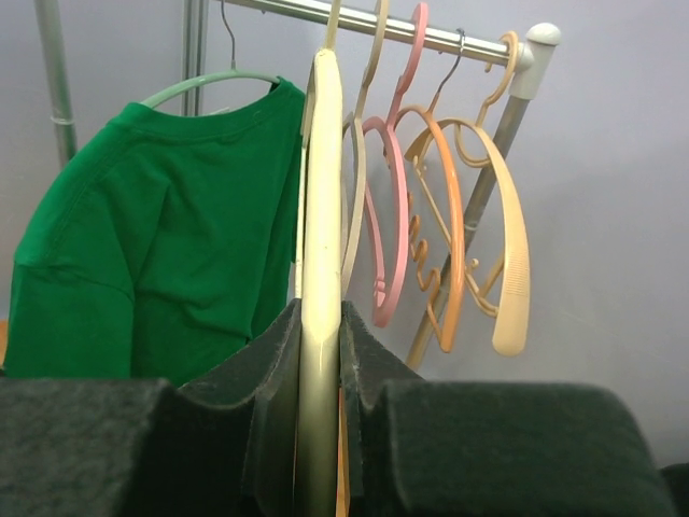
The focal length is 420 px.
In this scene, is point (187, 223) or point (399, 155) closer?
point (399, 155)

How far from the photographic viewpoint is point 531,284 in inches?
24.74

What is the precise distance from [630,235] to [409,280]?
0.329m

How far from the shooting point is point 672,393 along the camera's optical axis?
57.0 centimetres

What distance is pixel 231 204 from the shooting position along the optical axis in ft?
1.546

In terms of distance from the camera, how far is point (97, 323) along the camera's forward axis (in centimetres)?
36.6

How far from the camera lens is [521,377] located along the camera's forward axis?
2.246ft

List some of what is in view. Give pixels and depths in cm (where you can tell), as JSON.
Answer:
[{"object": "green t-shirt", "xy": [162, 237], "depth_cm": 41.8}, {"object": "bare cream hanger", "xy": [321, 205]}]

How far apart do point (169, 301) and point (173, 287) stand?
0.021m

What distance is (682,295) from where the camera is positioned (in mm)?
528

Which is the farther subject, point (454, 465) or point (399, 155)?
point (399, 155)

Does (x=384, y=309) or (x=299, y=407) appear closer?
(x=299, y=407)

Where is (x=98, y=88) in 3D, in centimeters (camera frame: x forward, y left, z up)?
(70.1, 41.1, 28.3)

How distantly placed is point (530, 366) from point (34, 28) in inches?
35.42

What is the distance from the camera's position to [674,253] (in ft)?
1.702

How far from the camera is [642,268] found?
1.780 feet

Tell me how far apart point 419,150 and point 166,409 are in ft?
2.000

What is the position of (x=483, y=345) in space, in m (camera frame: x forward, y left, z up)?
(0.704, -0.240, -0.150)
